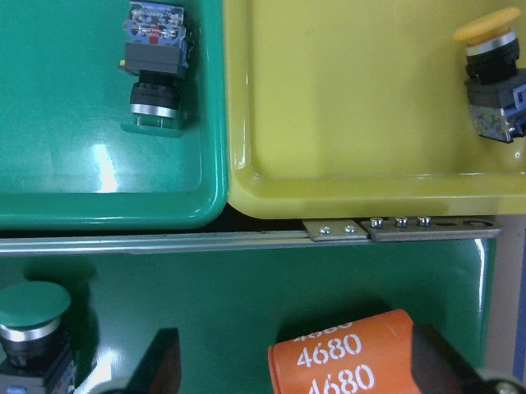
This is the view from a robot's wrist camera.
If the orange cylinder seen at [362, 356] is towed to the left on screen, is it being pulled toward the yellow-capped button seen at [490, 26]?
Answer:
No
If the frame stays fixed, which way must the picture move to put the green tray seen at [76, 172] in the centre, left or right?
Answer:
Right
Cutting the photo along a vertical line between the yellow-capped button seen at [490, 26] and the green-capped button seen at [29, 304], which half, right or left, would the green-capped button seen at [29, 304] end up in?
Answer:
Left
Would choosing the orange cylinder seen at [362, 356] be an error if the request was for whichever of the orange cylinder seen at [362, 356] and the green-capped button seen at [29, 304] is further left in the image?
Answer:
Yes
